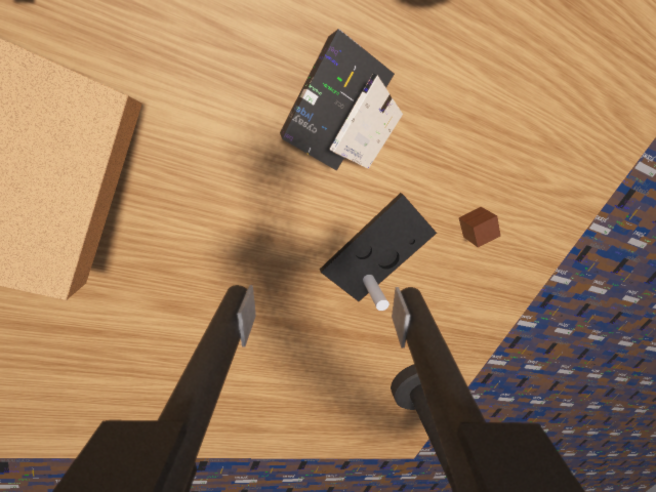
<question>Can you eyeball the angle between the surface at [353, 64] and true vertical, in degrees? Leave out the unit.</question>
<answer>90</answer>
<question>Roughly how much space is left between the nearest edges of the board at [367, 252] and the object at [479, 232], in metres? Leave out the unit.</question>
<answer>0.033</answer>
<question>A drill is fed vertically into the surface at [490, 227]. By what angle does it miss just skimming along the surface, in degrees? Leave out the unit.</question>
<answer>90</answer>
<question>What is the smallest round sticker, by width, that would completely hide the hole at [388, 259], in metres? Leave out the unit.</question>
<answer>0.027</answer>
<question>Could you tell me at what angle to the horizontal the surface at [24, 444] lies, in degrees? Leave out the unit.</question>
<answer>0</answer>
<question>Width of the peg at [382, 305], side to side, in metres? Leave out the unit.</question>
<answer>0.014</answer>
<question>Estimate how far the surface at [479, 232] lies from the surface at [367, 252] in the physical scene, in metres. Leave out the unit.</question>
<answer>0.127</answer>
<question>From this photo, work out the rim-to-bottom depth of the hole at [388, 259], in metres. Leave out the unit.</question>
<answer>0.008</answer>
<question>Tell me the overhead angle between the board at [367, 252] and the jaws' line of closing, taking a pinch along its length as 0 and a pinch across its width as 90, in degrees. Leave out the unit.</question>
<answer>45</answer>
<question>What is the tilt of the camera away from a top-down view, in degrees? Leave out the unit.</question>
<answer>30</answer>
